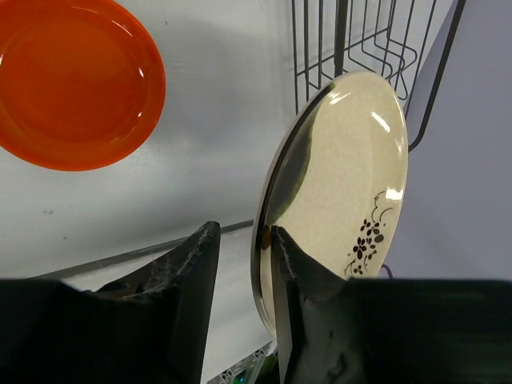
How far are the fingers' ends from the orange plate located at [82, 75], in centimetres? about 22.0 centimeters
Ignoring left-right and up-down, how far ahead of the fingers along the gripper's axis is the cream plate located at [334, 186], in centimetres? about 3.8 centimeters
My fingers vs the cream plate located at [334, 186]: how far apart, left to right, in centimetres? right 5.1 centimeters
